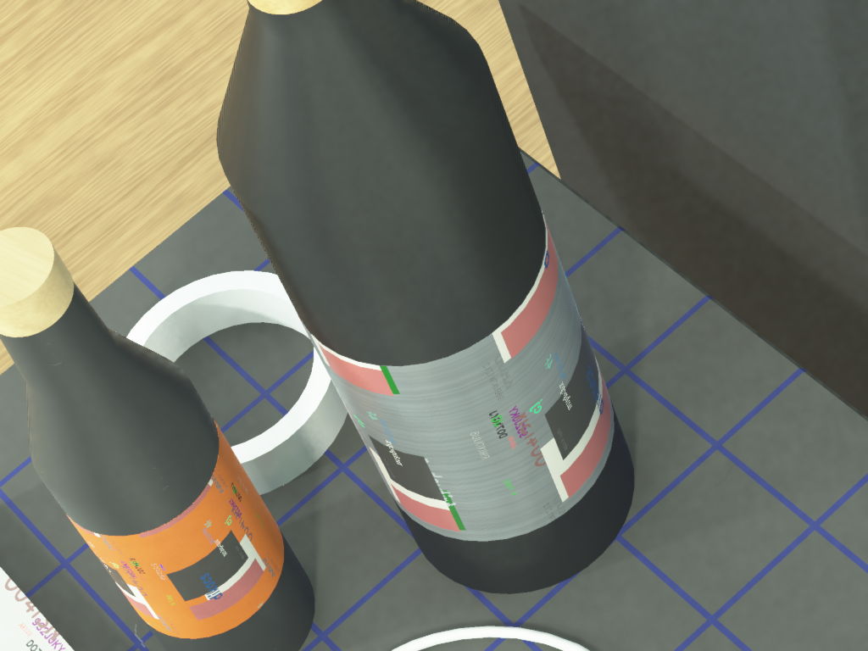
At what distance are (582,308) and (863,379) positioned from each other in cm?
16.9

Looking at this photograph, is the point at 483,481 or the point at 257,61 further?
the point at 483,481

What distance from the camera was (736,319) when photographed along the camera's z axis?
1.001 metres

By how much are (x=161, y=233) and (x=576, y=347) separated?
1.058 m

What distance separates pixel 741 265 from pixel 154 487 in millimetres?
383

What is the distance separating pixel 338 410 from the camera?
3.328ft

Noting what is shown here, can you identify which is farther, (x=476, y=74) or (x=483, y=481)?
(x=483, y=481)

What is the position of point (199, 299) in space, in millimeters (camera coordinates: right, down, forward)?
(-94, -10, 1045)

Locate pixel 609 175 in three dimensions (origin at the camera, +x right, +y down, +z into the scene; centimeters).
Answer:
(8.2, -7.0, 121.5)

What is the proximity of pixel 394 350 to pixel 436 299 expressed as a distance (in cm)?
2.8

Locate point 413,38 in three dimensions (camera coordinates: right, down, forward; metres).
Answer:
(-0.006, -0.085, 0.766)

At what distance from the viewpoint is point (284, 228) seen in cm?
78.5

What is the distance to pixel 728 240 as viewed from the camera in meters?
1.144

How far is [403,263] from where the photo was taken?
0.791 meters

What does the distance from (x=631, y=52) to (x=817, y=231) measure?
0.110m

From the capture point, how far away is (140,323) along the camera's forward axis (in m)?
1.044

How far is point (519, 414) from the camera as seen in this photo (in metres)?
0.870

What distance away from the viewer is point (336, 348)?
841mm

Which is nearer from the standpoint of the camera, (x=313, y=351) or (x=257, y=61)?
(x=257, y=61)

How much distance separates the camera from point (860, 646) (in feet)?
2.987

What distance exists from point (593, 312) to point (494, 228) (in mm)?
221

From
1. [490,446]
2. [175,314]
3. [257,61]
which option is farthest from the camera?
[175,314]

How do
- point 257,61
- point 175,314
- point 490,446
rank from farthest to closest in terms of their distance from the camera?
point 175,314 > point 490,446 > point 257,61
